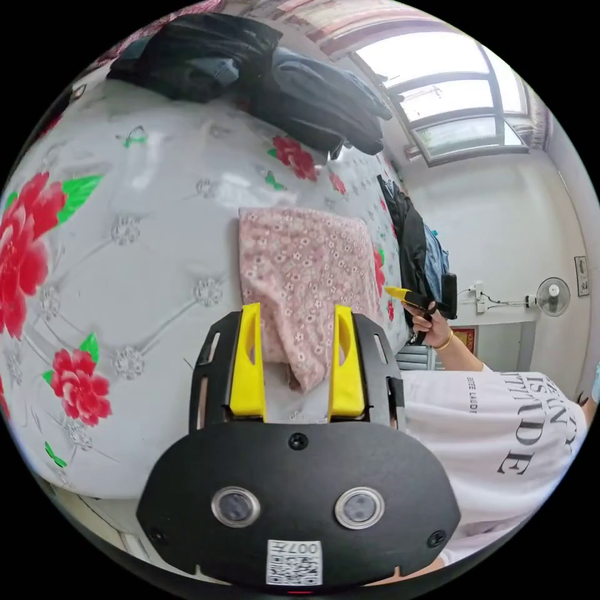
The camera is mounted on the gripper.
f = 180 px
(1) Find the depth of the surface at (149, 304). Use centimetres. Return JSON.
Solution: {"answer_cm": 13.8}
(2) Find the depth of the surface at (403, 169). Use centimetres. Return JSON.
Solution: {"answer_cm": 142.5}
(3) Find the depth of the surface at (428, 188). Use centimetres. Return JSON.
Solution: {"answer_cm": 129.9}
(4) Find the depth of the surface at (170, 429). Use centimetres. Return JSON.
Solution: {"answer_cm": 13.0}
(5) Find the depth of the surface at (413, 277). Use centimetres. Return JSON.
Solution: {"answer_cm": 73.7}
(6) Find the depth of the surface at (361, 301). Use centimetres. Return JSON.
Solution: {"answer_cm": 32.7}
